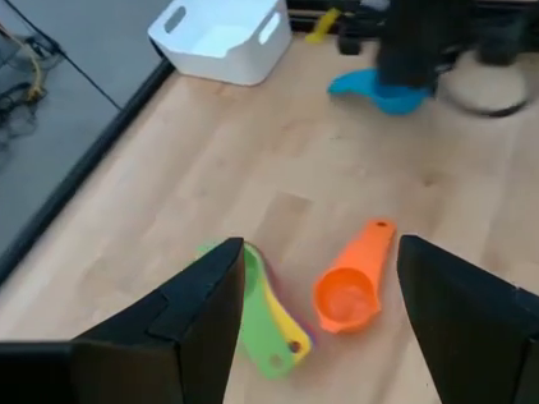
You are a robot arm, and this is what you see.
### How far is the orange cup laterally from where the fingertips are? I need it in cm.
4.5 to the right

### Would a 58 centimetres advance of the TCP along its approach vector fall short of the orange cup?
No

